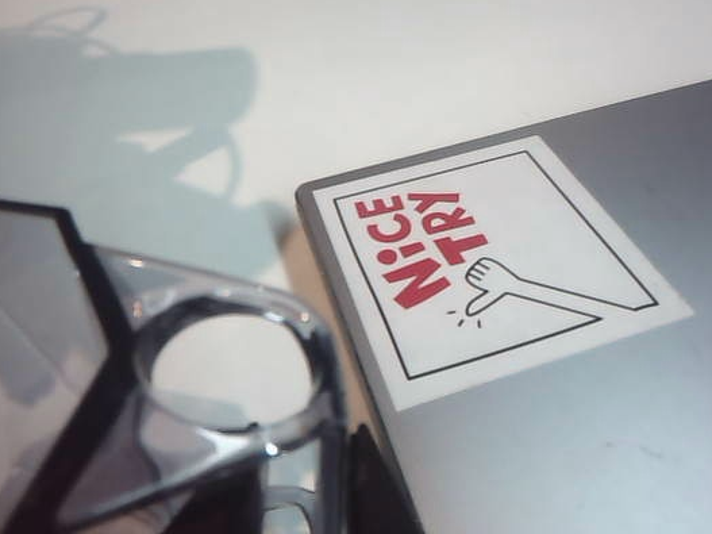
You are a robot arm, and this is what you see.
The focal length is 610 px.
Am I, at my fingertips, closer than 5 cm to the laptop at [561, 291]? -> no
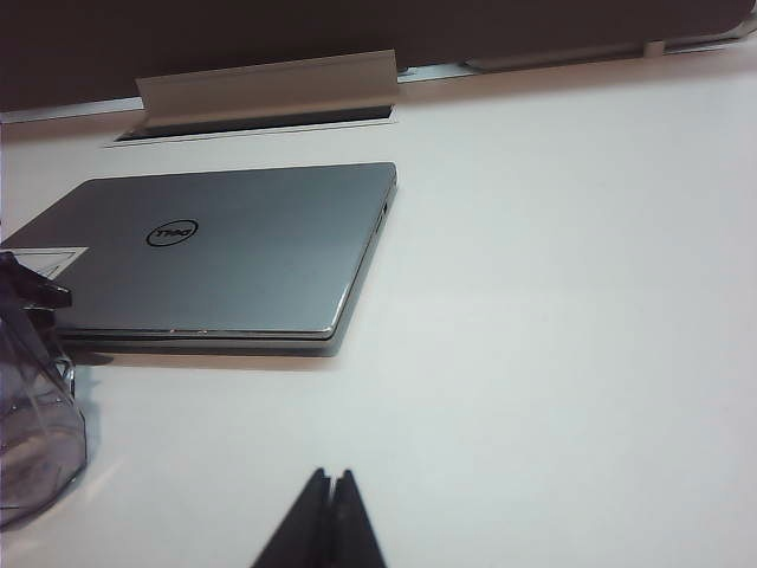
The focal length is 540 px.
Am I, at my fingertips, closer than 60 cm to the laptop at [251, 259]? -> yes
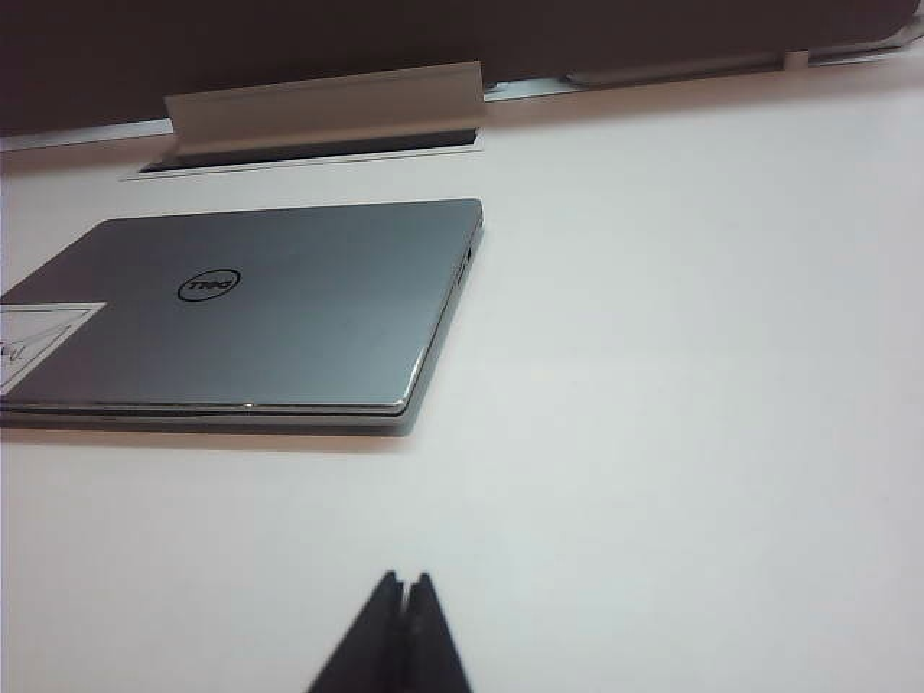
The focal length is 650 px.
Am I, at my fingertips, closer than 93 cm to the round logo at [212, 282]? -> yes
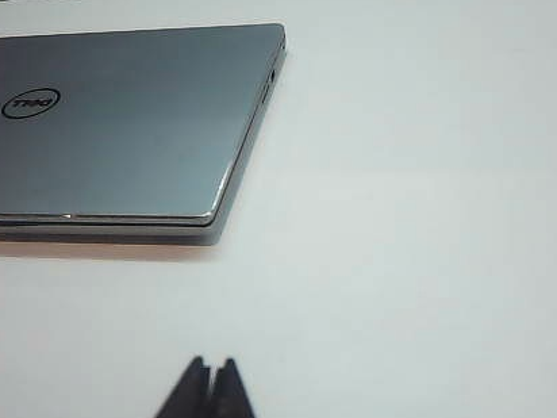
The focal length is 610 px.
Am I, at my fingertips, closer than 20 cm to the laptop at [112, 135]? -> no
